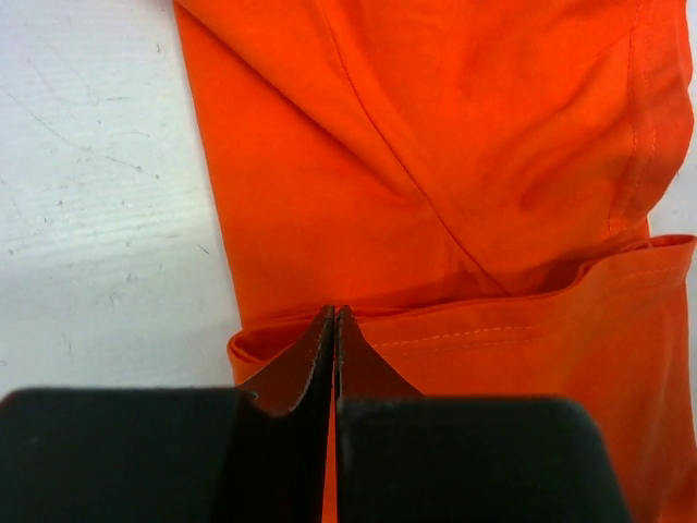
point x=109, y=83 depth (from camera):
0.161m
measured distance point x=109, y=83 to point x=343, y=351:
0.141m
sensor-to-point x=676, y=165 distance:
0.171m
